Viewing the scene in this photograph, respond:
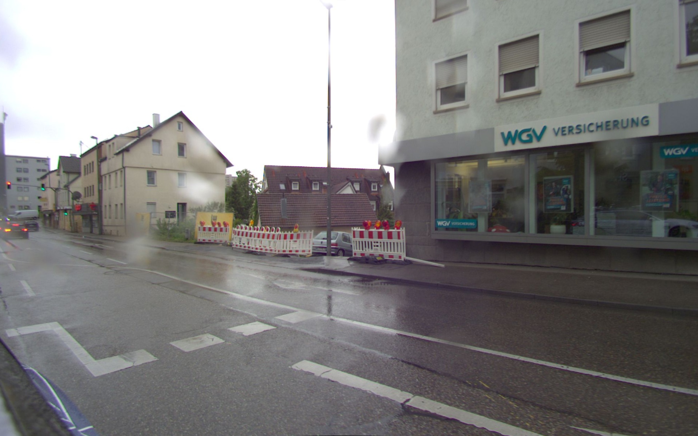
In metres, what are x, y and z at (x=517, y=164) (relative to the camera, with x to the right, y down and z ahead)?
(7.62, -2.22, 15.84)

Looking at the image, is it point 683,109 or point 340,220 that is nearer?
point 683,109

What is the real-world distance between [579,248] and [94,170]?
47957mm

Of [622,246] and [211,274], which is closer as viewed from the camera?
[622,246]

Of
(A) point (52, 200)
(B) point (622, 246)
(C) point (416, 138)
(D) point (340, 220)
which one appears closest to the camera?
(B) point (622, 246)

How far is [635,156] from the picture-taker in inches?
503

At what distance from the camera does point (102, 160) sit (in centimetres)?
4003

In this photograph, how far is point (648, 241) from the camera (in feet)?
25.8

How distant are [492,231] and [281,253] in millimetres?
9097

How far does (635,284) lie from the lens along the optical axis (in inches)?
307

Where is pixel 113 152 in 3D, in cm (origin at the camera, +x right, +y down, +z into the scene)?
(-2249, -608, 3548)

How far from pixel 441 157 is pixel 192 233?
18939 millimetres

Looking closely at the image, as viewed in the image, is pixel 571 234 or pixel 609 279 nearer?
pixel 609 279

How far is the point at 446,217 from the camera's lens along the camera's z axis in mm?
11322

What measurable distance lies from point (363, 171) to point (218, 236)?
121 ft

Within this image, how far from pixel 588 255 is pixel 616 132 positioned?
2.83 meters

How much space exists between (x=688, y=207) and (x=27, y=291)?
14837 mm

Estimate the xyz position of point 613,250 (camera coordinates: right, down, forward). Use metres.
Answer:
(6.37, 0.77, 8.55)

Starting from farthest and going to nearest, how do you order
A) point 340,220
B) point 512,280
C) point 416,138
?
1. point 340,220
2. point 416,138
3. point 512,280

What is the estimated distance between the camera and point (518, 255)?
984 cm

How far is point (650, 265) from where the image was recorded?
811cm

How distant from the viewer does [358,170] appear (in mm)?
55923

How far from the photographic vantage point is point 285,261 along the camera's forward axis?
1390cm
